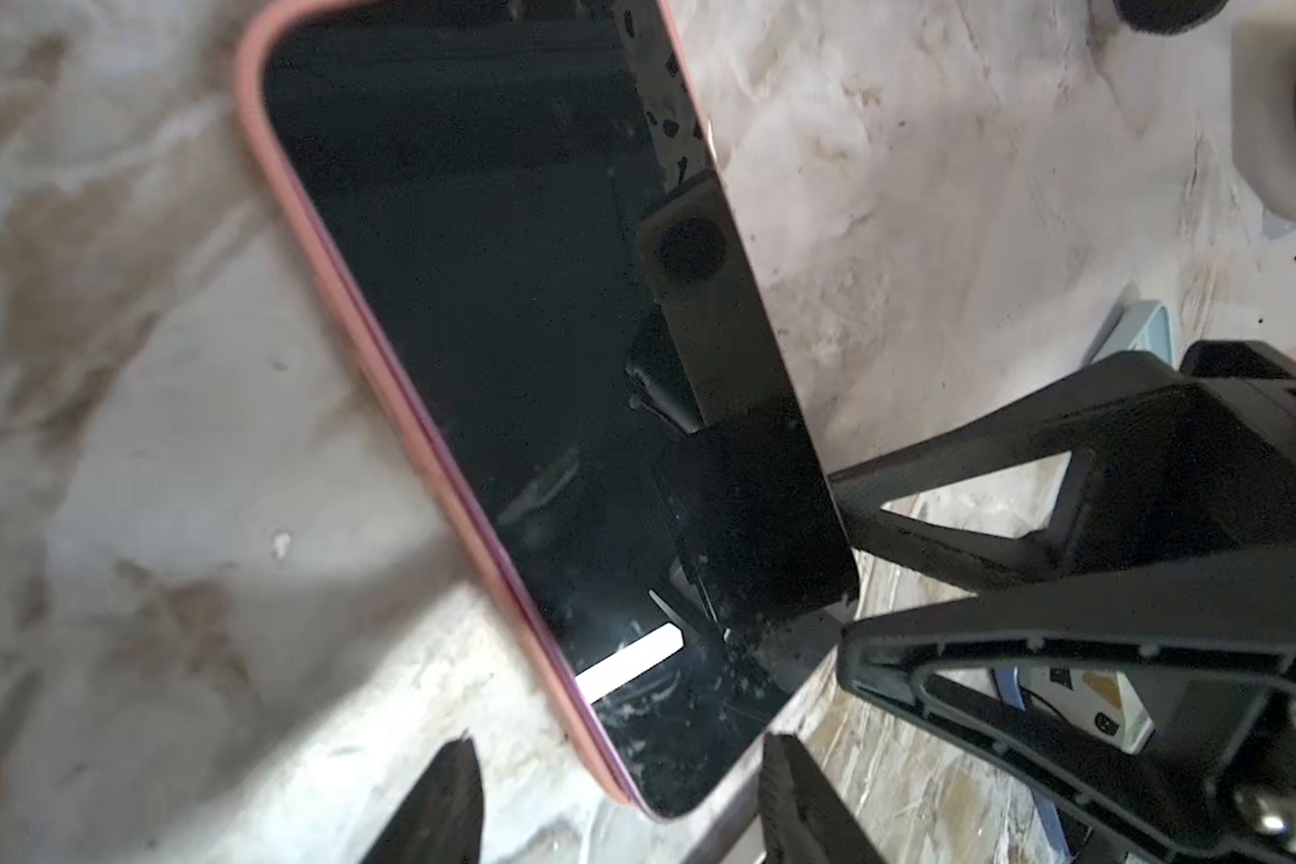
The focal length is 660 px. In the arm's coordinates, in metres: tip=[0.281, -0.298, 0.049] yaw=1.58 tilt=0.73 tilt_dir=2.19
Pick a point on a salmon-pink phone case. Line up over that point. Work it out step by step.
Salmon-pink phone case: pixel (316, 0)
Where the gripper would land: (496, 681)
Gap right in the image ~ -0.029 m
Gap up in the image ~ 0.104 m
Image right, in the arm's axes = (cos(yaw), sin(yaw)) = (cos(1.58), sin(1.58)) = (-0.009, 1.000)
Image up, in the arm's axes = (-sin(yaw), cos(yaw)) = (-1.000, -0.009)
Move = gap right * image right + gap up * image up = -0.029 * (-0.009, 1.000) + 0.104 * (-1.000, -0.009) = (-0.104, -0.030) m
Target = tip + move = (0.281, -0.298) + (-0.104, -0.030) = (0.177, -0.328) m
Length of the move = sqrt((-0.104)**2 + (-0.030)**2) = 0.108 m
Lined up before moving (within 0.02 m)? 0.108 >= 0.02, so no
